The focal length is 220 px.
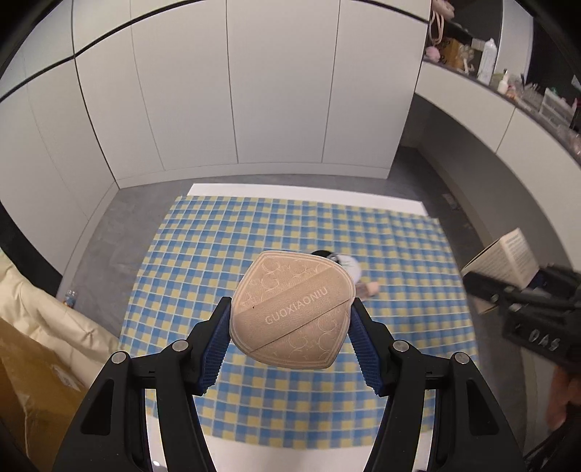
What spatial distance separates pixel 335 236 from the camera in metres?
0.387

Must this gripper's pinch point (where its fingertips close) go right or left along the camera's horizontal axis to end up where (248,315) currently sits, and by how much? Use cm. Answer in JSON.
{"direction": "left", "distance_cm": 1.9}

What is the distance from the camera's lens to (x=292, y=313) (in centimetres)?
10.4

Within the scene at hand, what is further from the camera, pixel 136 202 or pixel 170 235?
pixel 136 202

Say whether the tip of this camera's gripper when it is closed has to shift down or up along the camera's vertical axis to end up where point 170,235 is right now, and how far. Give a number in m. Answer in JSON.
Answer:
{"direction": "up", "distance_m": 0.053}

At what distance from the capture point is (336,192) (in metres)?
0.460

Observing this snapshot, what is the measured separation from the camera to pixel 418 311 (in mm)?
301

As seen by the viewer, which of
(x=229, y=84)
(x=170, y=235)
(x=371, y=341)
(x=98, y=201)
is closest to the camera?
(x=371, y=341)

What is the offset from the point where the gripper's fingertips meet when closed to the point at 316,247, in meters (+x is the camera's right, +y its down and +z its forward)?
(0.047, -0.030, 0.241)

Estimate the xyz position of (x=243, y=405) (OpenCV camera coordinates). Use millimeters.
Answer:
(-56, 198, 221)

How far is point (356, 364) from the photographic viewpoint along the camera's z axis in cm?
25.6

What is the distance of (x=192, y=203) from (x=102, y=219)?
1114 millimetres

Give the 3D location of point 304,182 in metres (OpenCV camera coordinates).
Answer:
(0.088, -0.348, 1.208)

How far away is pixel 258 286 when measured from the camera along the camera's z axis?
0.368 ft

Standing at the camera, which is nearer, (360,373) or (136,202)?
(360,373)

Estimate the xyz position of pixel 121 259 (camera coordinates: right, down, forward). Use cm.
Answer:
(-81.6, 6.8, 86.2)

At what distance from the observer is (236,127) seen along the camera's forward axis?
3.243ft

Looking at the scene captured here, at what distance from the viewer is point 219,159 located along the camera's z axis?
44.76 inches

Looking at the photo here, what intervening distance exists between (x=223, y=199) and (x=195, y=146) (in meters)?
0.838

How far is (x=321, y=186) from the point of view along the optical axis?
1198 millimetres

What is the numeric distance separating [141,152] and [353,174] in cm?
127.5

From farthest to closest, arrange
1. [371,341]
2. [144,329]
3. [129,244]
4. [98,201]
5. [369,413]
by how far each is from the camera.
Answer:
1. [98,201]
2. [129,244]
3. [144,329]
4. [369,413]
5. [371,341]

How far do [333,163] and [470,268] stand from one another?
1173 millimetres

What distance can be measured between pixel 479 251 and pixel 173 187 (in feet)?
6.096

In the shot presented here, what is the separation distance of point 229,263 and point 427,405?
378 mm

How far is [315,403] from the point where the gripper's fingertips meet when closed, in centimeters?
19.0

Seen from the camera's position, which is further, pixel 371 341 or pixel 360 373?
pixel 360 373
